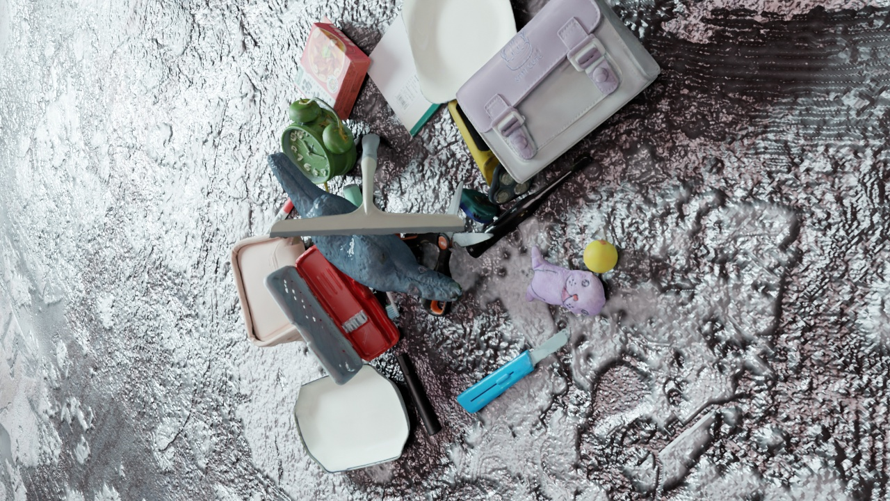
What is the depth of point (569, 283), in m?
0.781
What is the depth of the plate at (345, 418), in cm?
106.7
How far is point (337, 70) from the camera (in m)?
0.975
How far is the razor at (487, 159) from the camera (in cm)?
84.2
